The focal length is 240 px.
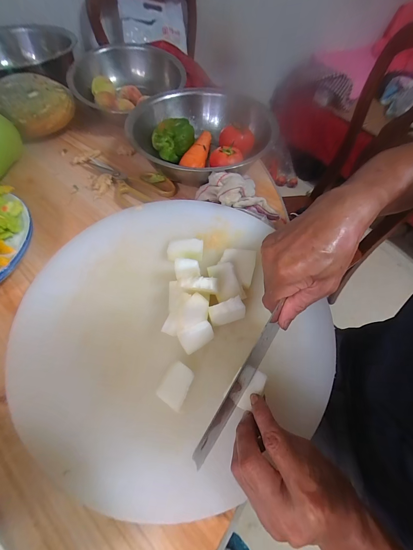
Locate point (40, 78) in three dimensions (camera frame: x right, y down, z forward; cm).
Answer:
(-35.5, -42.2, 51.7)

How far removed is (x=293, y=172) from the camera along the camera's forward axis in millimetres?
1625

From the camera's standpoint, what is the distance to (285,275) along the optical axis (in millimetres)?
222

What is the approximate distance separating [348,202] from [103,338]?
32.3cm

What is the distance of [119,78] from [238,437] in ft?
2.842

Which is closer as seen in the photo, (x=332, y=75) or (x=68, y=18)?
(x=68, y=18)

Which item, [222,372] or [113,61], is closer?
[222,372]

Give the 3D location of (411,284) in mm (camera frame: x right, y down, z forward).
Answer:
(1061, 49, 1246)

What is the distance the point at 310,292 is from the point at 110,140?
59.2 cm

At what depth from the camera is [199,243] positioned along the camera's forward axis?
1.215 ft

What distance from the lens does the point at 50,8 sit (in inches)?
31.81

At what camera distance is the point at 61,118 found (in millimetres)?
542

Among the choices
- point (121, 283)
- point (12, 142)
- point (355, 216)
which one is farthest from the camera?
point (12, 142)

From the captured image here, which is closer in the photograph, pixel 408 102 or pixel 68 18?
pixel 68 18

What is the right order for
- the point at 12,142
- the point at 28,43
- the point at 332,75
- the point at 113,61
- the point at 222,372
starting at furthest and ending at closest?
the point at 332,75, the point at 28,43, the point at 113,61, the point at 12,142, the point at 222,372

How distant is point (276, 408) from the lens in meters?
0.291

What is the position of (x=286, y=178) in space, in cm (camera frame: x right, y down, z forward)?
(54.0, -65.4, 163.1)

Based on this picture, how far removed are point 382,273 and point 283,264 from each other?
1.382 meters

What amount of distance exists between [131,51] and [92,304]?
2.369 ft

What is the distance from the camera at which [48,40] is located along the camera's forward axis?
2.338ft

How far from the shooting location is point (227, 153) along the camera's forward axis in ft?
1.552

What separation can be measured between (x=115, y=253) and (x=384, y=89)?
5.705ft

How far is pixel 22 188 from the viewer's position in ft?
1.643
